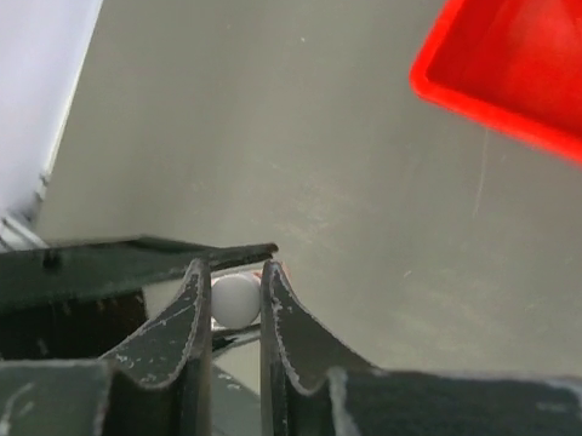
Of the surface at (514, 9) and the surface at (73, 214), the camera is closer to the surface at (514, 9).
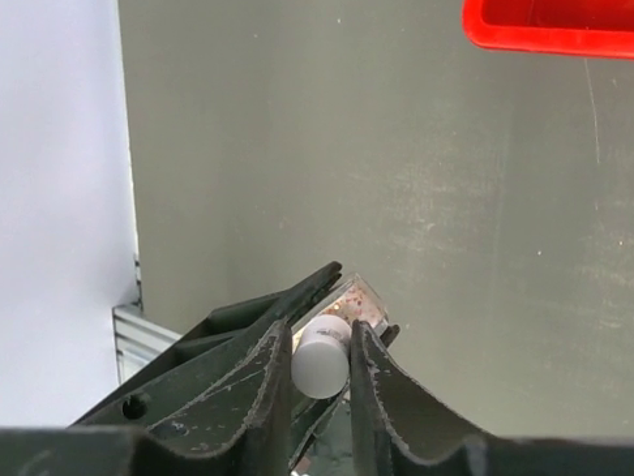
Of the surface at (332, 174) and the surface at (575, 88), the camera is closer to the surface at (575, 88).
